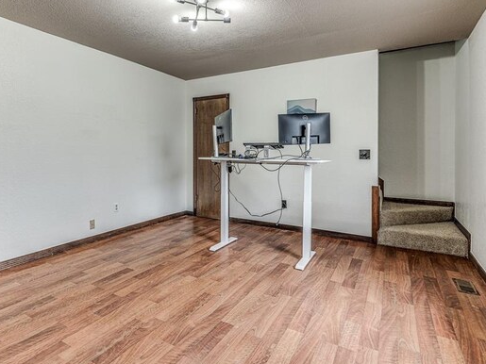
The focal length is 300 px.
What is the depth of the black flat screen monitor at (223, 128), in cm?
344.9
